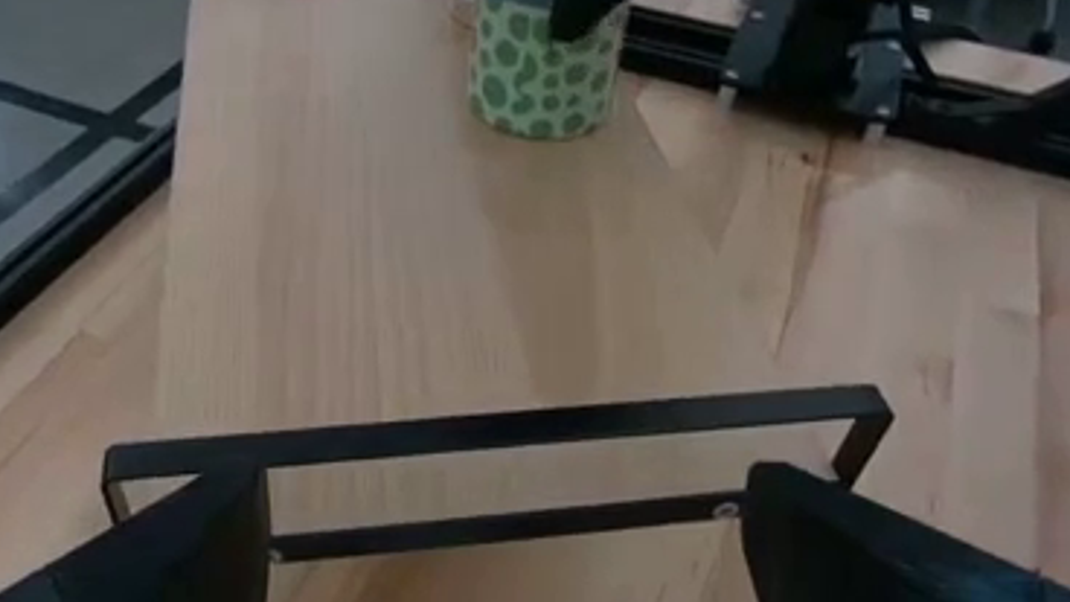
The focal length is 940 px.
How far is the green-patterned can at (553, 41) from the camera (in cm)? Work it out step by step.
Actual span ≈ 5.8 cm
Endpoints: (477, 33), (619, 49)
Apparent span = √((619 - 477)² + (49 - 33)²) = 143 px
Depth = focal length · actual span / apparent span = 940 · 5.8 / 143 = 38.1 cm
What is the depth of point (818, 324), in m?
0.537
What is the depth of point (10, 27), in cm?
252.1
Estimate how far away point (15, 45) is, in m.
2.461
